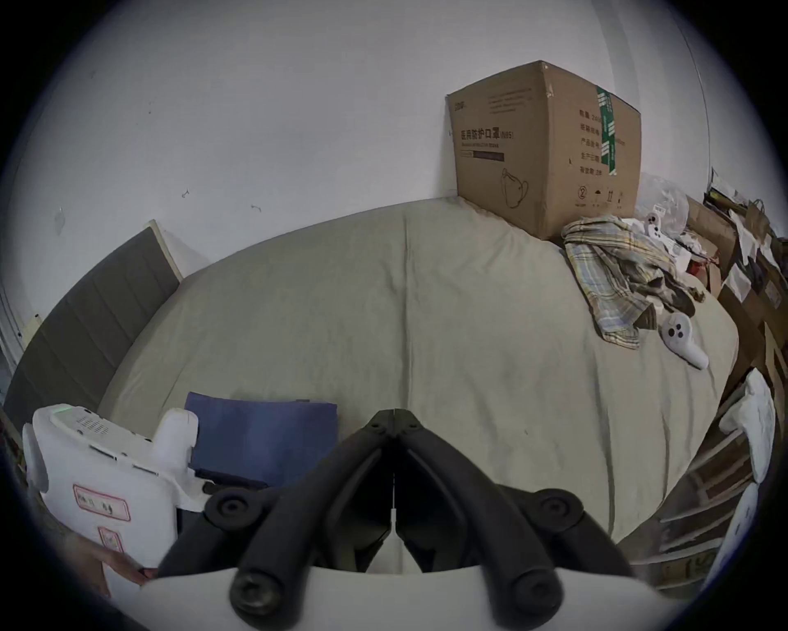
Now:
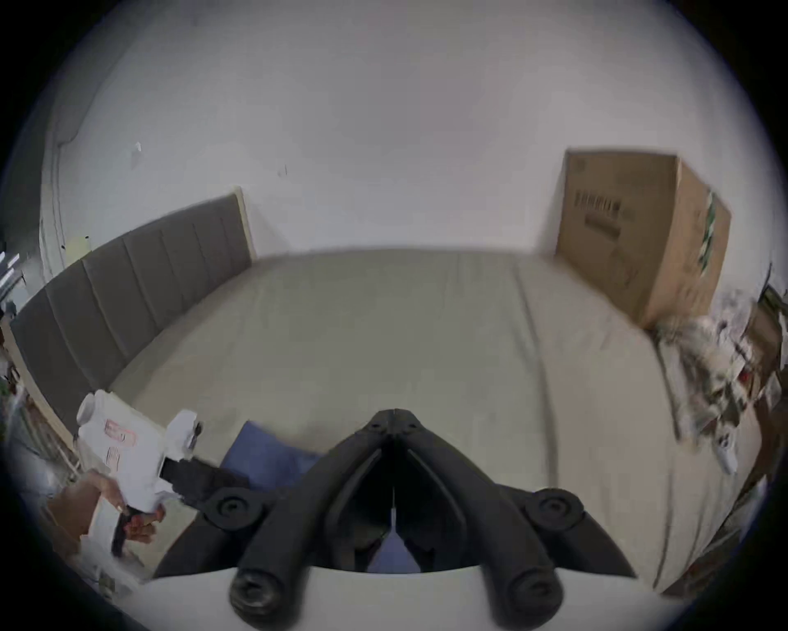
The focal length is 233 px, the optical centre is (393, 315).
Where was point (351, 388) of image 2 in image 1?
[242, 357]
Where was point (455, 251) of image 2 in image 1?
[353, 217]
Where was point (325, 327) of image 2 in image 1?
[229, 317]
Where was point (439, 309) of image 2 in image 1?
[324, 272]
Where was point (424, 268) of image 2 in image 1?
[322, 241]
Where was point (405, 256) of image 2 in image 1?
[308, 236]
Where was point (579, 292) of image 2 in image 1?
[478, 222]
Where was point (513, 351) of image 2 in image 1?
[385, 289]
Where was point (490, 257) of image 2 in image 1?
[389, 214]
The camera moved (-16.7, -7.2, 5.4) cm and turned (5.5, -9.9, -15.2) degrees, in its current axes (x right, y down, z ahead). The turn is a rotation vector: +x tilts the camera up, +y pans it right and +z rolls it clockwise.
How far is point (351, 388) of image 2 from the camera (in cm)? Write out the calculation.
In image 1: (242, 357)
Lens distortion: too large to triangulate
Depth ≈ 36.6 cm
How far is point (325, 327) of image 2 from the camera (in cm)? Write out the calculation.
In image 1: (229, 317)
Lens distortion: too large to triangulate
Depth ≈ 52.2 cm
